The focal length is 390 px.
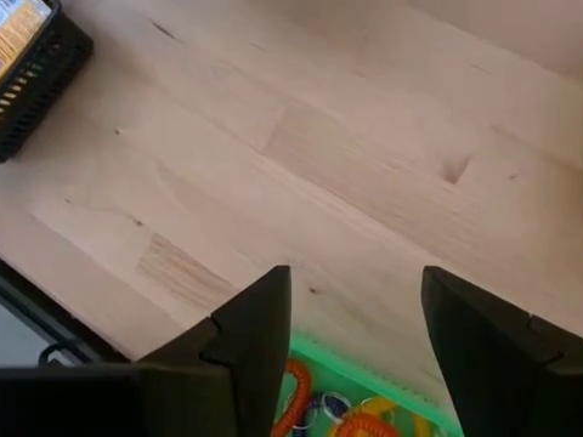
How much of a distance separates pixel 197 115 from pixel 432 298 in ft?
0.840

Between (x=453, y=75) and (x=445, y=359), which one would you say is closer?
(x=445, y=359)

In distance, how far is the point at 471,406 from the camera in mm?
77

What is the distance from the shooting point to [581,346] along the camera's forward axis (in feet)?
0.196

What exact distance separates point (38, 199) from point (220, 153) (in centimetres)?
16.6

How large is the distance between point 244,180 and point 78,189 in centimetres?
14.4

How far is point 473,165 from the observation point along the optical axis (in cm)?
25.2

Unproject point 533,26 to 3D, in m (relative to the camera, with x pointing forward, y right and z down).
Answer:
(0.246, 0.160, -0.127)

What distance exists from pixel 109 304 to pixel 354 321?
19.2 centimetres

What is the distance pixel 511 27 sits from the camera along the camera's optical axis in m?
0.249

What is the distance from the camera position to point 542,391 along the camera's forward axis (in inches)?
2.19

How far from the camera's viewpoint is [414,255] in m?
0.260

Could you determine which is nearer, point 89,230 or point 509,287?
point 509,287

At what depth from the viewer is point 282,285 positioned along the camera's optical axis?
0.300ft

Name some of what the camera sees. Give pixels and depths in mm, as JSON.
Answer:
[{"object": "green bin", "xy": [356, 407], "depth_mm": 253}]

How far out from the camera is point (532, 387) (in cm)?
5.8

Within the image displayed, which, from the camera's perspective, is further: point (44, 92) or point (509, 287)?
point (44, 92)

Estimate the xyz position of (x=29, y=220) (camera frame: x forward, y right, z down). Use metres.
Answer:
(0.346, -0.217, 0.001)
